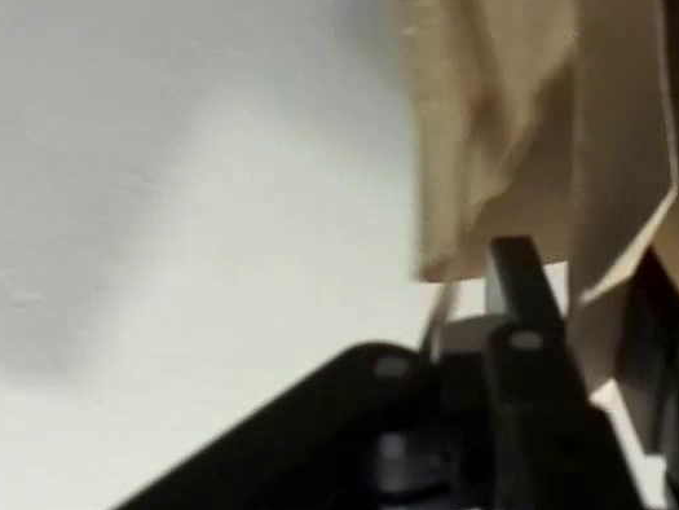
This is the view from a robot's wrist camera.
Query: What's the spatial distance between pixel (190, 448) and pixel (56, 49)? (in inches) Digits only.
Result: 8.5
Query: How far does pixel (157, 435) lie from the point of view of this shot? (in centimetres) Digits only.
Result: 48.5
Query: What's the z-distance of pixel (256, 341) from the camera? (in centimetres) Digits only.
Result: 52.2
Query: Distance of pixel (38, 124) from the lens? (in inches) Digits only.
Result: 19.0
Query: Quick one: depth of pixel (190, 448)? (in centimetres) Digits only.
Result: 49.3
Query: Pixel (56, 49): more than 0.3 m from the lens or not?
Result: yep
